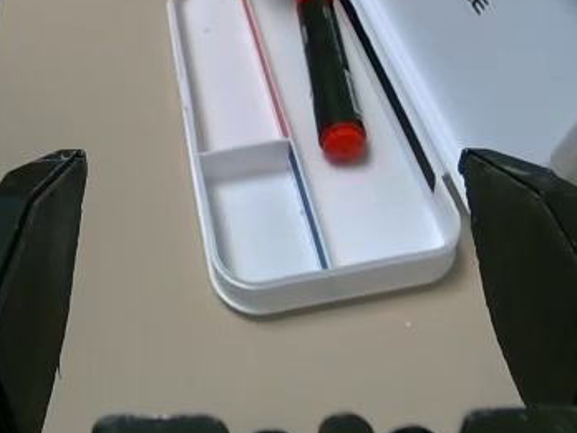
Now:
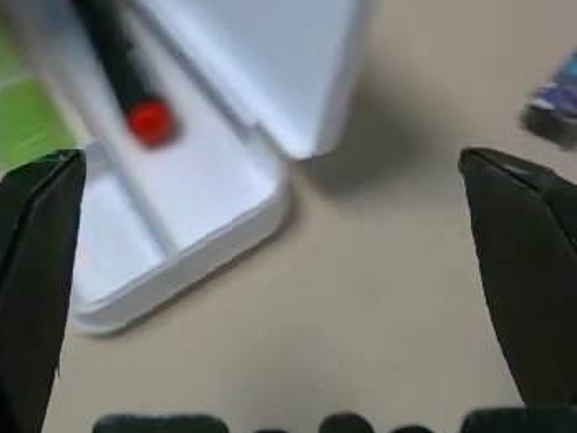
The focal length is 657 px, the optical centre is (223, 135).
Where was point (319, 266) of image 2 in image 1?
[467, 329]
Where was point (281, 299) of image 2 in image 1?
[421, 345]
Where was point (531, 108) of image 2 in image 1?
out of view
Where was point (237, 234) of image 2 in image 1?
[398, 271]
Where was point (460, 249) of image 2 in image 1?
out of view
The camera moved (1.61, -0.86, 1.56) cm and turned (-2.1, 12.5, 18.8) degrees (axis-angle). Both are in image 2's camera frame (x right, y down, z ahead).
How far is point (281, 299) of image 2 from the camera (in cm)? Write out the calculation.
Match in image 1: (421, 345)
Lens distortion: small
Corrected for the turn = (421, 345) rotated by (2.1, -12.5, -18.8) degrees = (323, 262)
Parallax in x = 323 - 281 = 42 px
Pixels from centre = 323 - 223 = 100 px
Depth = (focal length × move right - pixels from centre × move ahead) / parallax = (657 × 1.61 - 100 × 1.56) / 42 = (1057.77 - 156) / 42 = 901.77 / 42 = 21.5 cm
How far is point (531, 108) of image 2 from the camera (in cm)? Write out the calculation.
Match in image 1: out of view, so can't triangulate
Depth ≈ 22.7 cm
